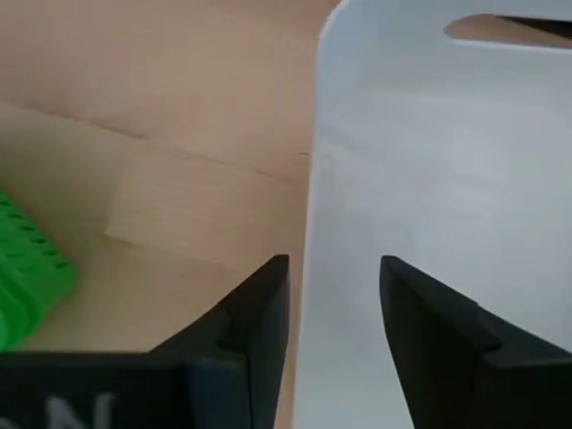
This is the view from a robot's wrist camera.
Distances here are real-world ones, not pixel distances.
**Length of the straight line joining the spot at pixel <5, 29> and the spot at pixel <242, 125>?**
It comes to 11.2 cm.

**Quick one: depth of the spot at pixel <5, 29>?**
I'd estimate 17.3 cm.

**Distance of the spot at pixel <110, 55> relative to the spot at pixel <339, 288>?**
They're about 14.4 cm apart.

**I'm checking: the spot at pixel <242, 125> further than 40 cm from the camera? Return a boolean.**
False

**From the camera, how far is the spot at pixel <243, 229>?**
Approximately 17.1 cm.

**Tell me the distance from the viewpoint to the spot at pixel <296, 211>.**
17.0 cm from the camera.

